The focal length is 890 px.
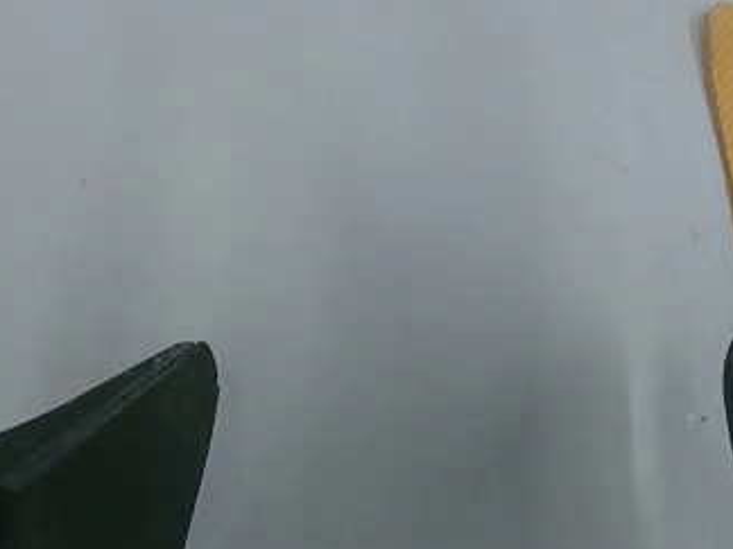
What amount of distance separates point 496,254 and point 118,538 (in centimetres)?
10.1

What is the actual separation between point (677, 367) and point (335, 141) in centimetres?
8.9

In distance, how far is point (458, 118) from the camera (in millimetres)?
201

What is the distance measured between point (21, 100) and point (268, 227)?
2.66 inches

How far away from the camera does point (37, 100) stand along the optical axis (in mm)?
211

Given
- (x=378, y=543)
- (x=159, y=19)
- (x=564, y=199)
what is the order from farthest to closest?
1. (x=159, y=19)
2. (x=564, y=199)
3. (x=378, y=543)

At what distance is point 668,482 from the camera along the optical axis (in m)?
0.168

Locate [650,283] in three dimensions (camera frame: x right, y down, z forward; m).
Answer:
(0.060, 0.002, 0.183)

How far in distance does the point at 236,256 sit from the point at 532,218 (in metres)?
0.064

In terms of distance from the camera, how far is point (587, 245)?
0.187 m

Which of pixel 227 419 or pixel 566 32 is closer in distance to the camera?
pixel 227 419

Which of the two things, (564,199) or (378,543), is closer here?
(378,543)

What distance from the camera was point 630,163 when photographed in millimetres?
193

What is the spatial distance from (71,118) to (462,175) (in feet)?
0.297

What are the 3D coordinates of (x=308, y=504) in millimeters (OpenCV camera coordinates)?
(-11, 44, 173)

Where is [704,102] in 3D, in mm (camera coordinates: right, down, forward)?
(78, -40, 197)

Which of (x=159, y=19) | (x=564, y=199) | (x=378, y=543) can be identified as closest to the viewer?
(x=378, y=543)

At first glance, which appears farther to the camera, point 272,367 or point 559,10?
point 559,10

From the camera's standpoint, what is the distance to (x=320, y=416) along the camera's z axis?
0.179m

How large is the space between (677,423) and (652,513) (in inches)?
0.73

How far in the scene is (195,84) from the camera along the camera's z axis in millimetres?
209

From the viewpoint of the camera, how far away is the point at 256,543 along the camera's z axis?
6.76 inches

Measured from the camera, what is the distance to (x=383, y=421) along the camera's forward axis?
178mm
